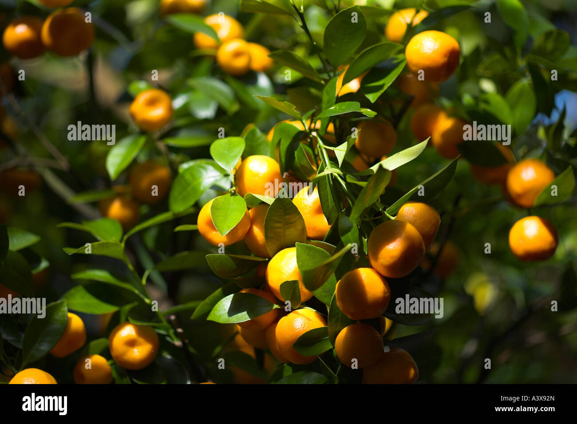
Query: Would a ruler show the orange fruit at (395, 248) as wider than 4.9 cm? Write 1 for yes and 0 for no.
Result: 0
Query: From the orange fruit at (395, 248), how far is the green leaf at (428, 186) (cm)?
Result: 7.2 cm
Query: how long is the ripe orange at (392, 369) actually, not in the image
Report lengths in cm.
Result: 4.0 cm
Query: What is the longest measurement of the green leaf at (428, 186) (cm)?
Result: 6.0 cm
